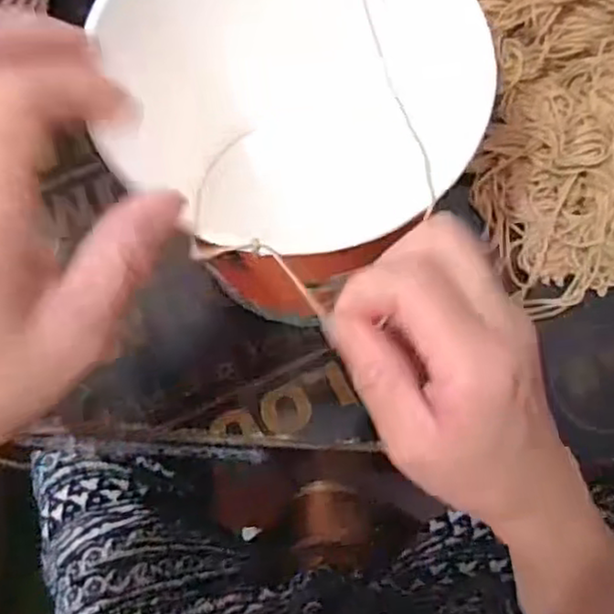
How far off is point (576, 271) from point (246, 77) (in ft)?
0.72

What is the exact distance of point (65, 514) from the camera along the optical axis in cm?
64.0

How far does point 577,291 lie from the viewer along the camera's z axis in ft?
1.26

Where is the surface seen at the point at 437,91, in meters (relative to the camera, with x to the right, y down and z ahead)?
(0.055, -0.087, 0.286)

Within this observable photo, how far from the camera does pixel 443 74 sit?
0.29 m

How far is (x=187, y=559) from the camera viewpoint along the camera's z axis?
23.83 inches

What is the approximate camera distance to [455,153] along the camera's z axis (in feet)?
0.89

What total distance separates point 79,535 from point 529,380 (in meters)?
0.51

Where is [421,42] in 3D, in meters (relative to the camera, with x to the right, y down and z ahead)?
(0.050, -0.109, 0.296)

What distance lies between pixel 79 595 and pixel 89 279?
1.507 ft

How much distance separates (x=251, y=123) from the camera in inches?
16.82

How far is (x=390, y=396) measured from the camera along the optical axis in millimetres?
250

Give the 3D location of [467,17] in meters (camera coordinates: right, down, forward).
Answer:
(0.069, -0.120, 0.295)

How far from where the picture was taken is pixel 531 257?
39.1cm

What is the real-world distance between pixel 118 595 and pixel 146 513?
0.265 ft

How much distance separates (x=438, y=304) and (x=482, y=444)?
0.05 m

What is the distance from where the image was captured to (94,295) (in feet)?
0.75
